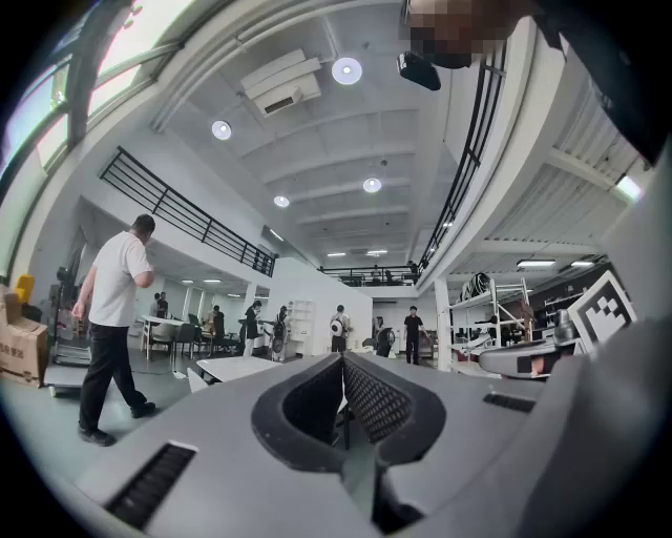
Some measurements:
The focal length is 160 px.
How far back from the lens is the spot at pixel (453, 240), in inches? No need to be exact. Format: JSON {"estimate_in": 92}
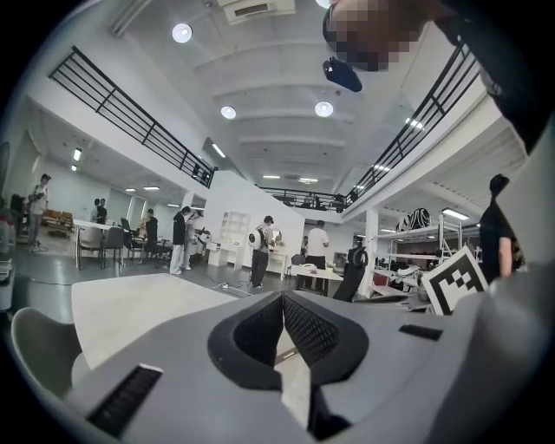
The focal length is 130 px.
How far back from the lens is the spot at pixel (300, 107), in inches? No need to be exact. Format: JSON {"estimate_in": 148}
